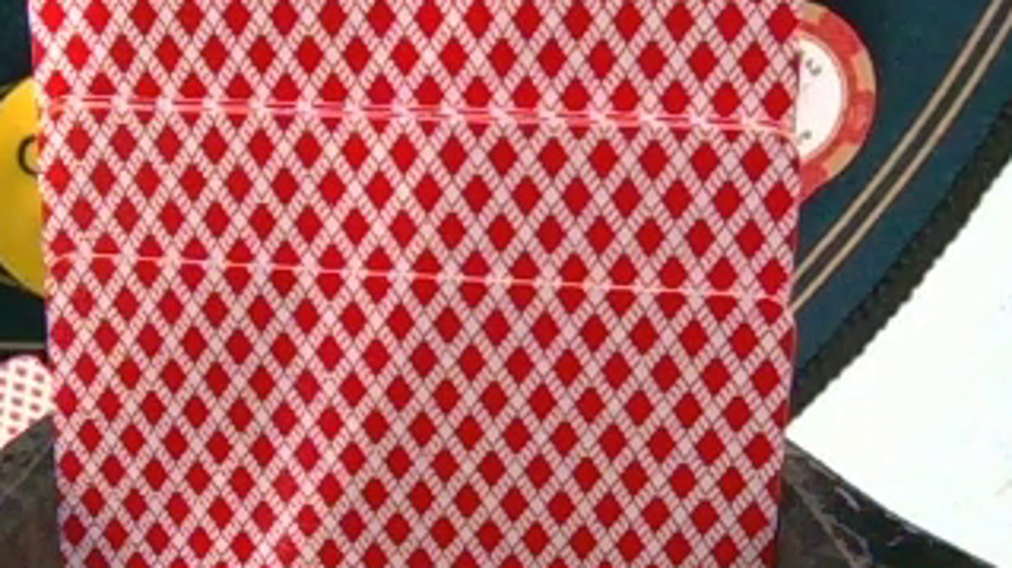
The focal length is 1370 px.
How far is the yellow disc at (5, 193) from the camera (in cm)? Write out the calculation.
Real size: about 3.4 cm
Opposite edges: (3, 100), (7, 271)
Size in pixels = sqrt((7 - 3)^2 + (271 - 100)^2) = 171 px
Depth = focal length * real size / size in pixels = 1370 * 3.4 / 171 = 27.2 cm
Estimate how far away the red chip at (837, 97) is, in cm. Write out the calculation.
Real size: about 3.1 cm
Opposite edges: (837, 17), (837, 172)
Size in pixels = 172 - 17 = 155 px
Depth = focal length * real size / size in pixels = 1370 * 3.1 / 155 = 27.4 cm
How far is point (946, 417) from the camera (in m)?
0.311
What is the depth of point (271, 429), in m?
0.116
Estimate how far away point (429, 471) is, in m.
0.115
